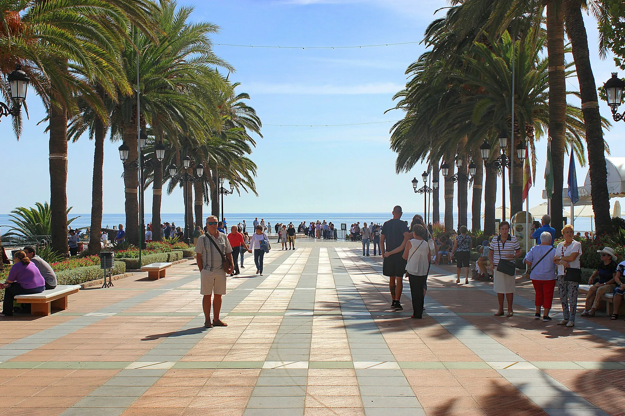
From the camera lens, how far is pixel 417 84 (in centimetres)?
2844

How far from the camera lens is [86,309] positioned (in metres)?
10.7

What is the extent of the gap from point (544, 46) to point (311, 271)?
1554 centimetres

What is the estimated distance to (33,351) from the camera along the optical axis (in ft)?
23.5

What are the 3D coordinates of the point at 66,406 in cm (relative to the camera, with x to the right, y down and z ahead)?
(-222, 179, 502)

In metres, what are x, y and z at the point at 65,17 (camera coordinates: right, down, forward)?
(-6.17, -4.76, 13.87)

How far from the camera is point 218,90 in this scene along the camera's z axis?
24.9 m

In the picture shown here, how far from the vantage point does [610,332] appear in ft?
27.1

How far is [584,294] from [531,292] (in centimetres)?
116

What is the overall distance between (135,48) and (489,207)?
17.2 m

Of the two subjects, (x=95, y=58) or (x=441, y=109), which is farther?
(x=441, y=109)

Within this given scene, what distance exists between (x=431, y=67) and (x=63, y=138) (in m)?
16.7

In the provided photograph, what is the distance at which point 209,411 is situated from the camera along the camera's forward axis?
485 centimetres

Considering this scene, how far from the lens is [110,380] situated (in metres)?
5.82

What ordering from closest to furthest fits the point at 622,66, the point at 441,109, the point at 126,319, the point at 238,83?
the point at 126,319 → the point at 622,66 → the point at 441,109 → the point at 238,83

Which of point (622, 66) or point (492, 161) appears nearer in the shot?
point (622, 66)

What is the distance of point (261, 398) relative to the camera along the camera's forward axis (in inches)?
203

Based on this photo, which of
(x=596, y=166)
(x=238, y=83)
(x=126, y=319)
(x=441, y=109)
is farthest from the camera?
(x=238, y=83)

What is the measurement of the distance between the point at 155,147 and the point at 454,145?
45.1 feet

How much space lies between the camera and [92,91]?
608 inches

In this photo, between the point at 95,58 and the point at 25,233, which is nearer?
the point at 95,58

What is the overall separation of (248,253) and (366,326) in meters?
23.5

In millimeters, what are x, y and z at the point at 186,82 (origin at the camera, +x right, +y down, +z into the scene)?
(-5336, -5330, 23547)
